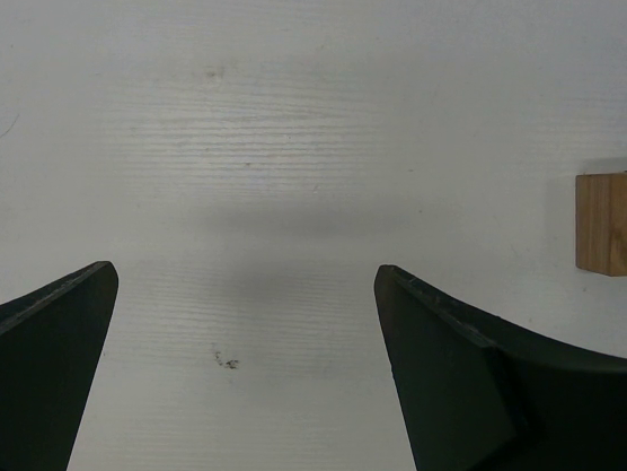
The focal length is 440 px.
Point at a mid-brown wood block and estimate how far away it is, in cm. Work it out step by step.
Location: (600, 192)
Edges: (601, 174), (601, 272)
Apparent size = 272 - 174 = 98 px
Actual size ≈ 5.7 cm
Distance = focal length × actual size / apparent size = 440 × 5.7 / 98 = 25.6 cm
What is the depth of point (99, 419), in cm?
29.3
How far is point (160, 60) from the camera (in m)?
0.27
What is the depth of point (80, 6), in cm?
27.3
